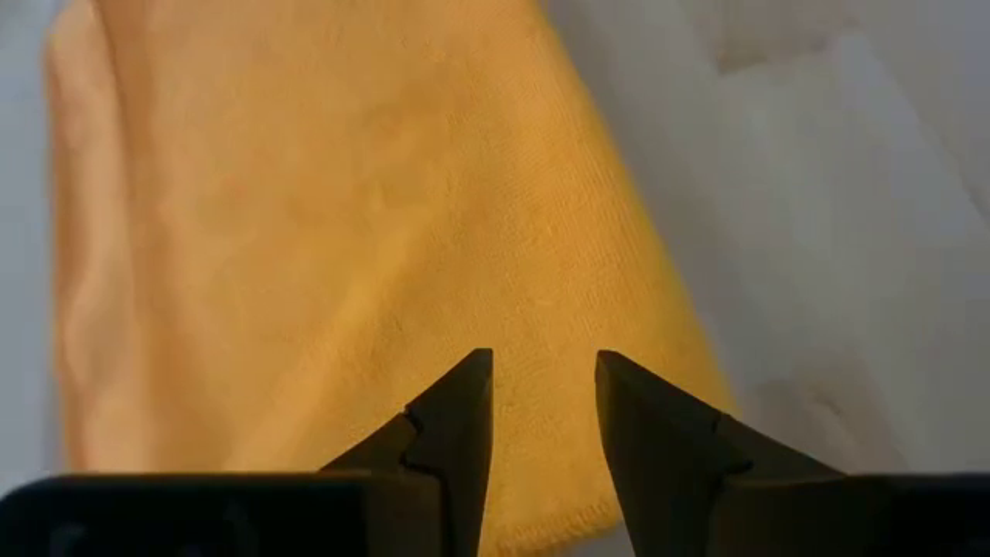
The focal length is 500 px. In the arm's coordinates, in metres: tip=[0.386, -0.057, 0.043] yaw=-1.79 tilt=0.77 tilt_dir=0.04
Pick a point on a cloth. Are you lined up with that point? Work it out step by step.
Cloth: at (540, 359)
Going straight down, the gripper lands at: (564, 395)
Error right in the picture ≈ -0.007 m
Error up in the picture ≈ 0.011 m
Picture right, in the arm's axes = (cos(yaw), sin(yaw)) = (cos(-1.79), sin(-1.79)) = (-0.217, -0.976)
Picture up, in the arm's axes = (-sin(yaw), cos(yaw)) = (0.976, -0.217)
Move = error right × picture right + error up × picture up = -0.007 × (-0.217, -0.976) + 0.011 × (0.976, -0.217) = (0.012, 0.004) m
New position = tip + move = (0.386, -0.057) + (0.012, 0.004) = (0.398, -0.053) m
Length of the move = √(0.012² + 0.004²) = 0.013 m
Lined up (within 0.02 m)? 0.013 < 0.02, so yes
